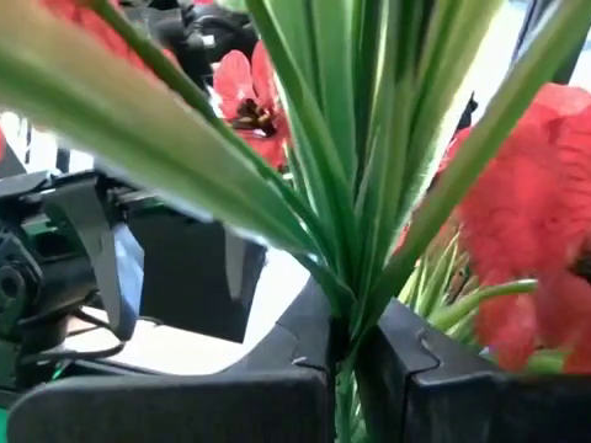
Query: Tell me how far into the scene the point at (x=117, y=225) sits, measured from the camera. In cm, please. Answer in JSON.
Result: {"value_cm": 22}
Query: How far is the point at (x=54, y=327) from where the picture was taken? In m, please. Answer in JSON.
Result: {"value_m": 0.36}
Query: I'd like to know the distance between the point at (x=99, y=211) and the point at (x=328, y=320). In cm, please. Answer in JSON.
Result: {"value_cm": 18}
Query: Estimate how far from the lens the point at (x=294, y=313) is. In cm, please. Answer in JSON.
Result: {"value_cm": 8}
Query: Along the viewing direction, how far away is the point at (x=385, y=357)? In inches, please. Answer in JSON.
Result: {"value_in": 3}
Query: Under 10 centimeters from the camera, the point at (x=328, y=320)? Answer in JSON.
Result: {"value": true}
